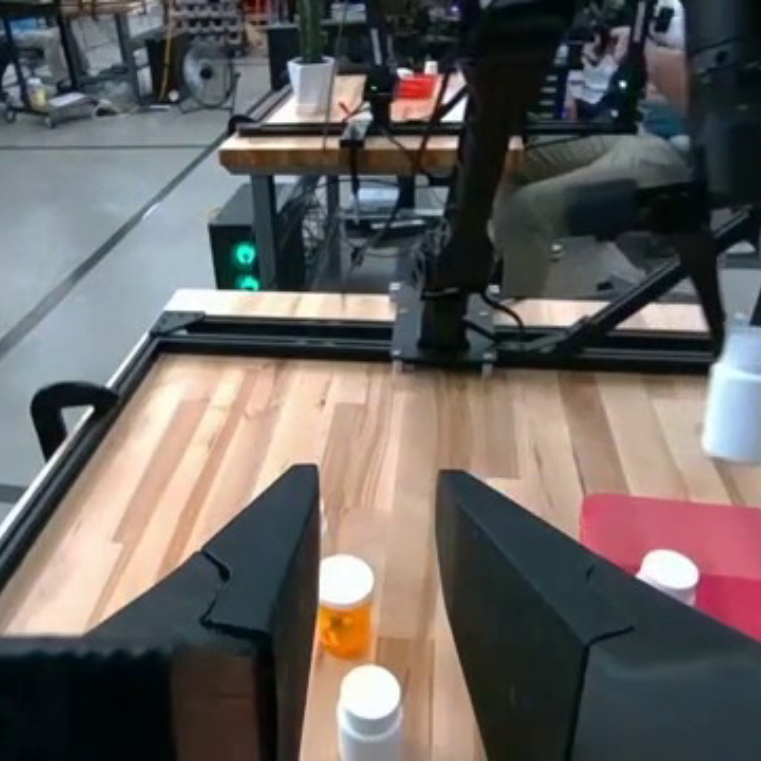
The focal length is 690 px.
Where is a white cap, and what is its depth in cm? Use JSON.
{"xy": [368, 694], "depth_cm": 40.9}
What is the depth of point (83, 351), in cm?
270.4
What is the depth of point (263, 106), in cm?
216.9
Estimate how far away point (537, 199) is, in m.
2.051
